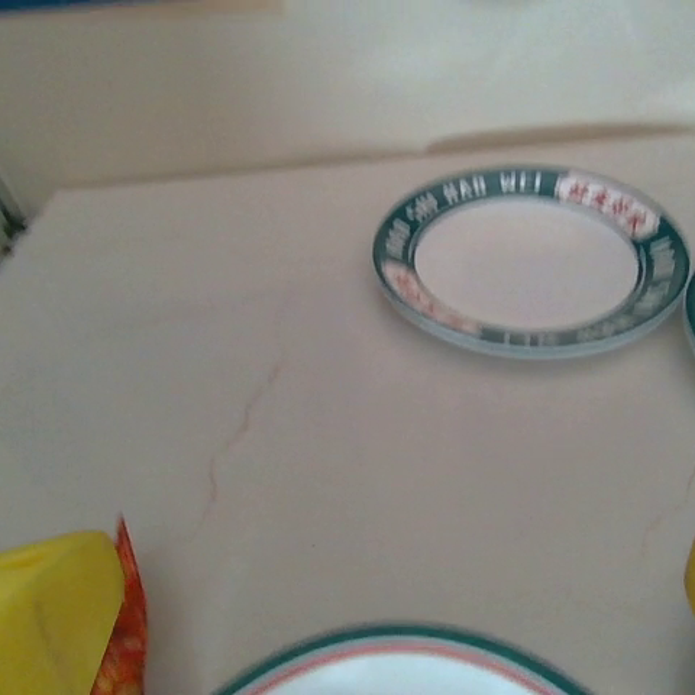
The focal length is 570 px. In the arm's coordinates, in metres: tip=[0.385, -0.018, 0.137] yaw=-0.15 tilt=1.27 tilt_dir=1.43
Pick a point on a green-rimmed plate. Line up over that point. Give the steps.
Green-rimmed plate: pixel (377, 659)
Where the gripper would land: below the image
Error right in the image ≈ -0.014 m
Error up in the image ≈ 0.022 m
Image right, in the arm's axes = (cos(yaw), sin(yaw)) = (cos(-0.15), sin(-0.15)) = (0.989, -0.149)
Image up, in the arm's axes = (-sin(yaw), cos(yaw)) = (0.149, 0.989)
Move = error right * image right + error up * image up = -0.014 * (0.989, -0.149) + 0.022 * (0.149, 0.989) = (-0.011, 0.024) m
Target = tip + move = (0.385, -0.018) + (-0.011, 0.024) = (0.374, 0.006) m
Length of the move = sqrt((-0.011)^2 + 0.024^2) = 0.026 m
Lined up before the move (within 0.02 m)? 0.026 >= 0.02, so no
